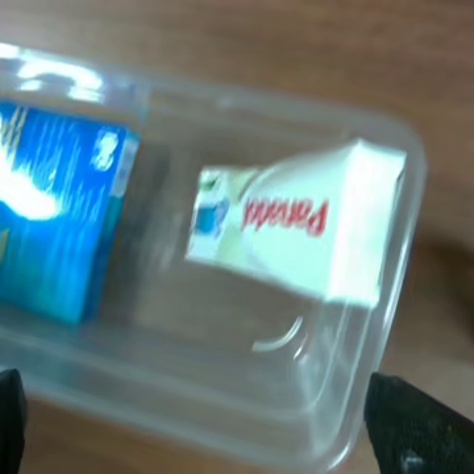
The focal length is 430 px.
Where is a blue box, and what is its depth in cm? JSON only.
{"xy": [57, 159], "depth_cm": 23.1}
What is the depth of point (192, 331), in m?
0.26
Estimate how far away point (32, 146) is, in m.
0.23
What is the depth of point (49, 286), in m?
0.23
